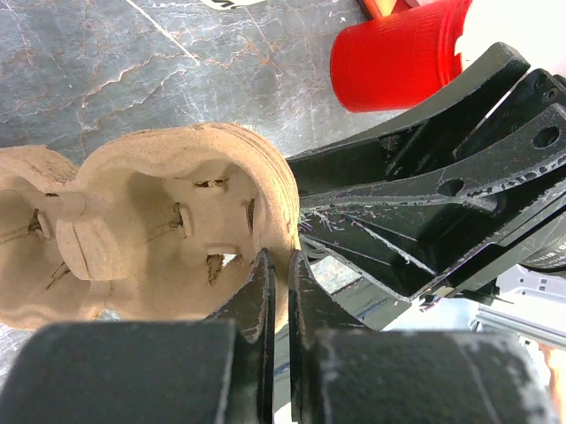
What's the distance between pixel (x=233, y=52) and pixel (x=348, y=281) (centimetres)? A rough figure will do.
34 centimetres.
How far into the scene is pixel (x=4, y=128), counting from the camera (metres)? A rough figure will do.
0.22 metres.
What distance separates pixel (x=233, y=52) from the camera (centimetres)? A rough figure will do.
33 centimetres.
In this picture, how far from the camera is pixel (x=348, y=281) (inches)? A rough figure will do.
20 inches.
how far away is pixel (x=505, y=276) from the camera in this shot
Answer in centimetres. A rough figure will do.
52 centimetres.
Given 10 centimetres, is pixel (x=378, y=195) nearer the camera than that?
No.
